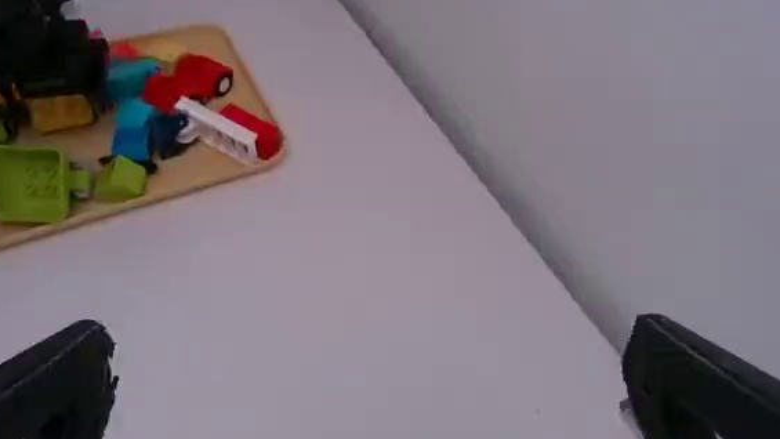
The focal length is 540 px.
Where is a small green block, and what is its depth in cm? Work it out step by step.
Pixel: (122, 178)
Edge pixels: (98, 174), (145, 190)
Span in the image = √((145 - 98)² + (190 - 174)²) = 50 px
Actual span ≈ 4.4 cm
Distance from the camera = focal length · actual span / span in the image = 540 · 4.4 / 50 = 47.5 cm
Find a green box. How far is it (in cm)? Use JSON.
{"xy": [26, 182], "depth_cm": 47.1}
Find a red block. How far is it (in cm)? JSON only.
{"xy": [254, 126], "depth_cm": 53.7}
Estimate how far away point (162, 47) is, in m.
0.655
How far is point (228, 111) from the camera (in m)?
0.552
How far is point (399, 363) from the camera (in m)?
0.416
